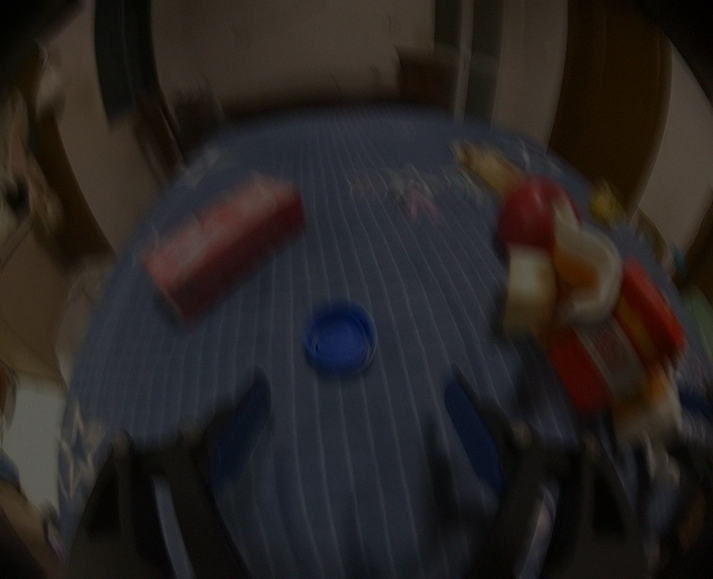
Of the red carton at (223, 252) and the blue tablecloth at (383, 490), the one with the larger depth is the red carton.
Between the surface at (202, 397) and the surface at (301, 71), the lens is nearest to the surface at (202, 397).
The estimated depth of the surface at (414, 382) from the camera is 5.7 inches.
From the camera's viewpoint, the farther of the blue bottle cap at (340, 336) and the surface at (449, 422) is the blue bottle cap at (340, 336).
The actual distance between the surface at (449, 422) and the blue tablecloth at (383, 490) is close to 2.0 inches.
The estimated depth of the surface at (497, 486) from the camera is 2.2 inches.
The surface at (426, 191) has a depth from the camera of 10.6 inches.
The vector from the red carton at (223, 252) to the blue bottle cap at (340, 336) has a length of 3.9 inches.
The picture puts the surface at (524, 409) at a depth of 5.2 inches.
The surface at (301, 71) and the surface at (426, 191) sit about 76.5 inches from each other.
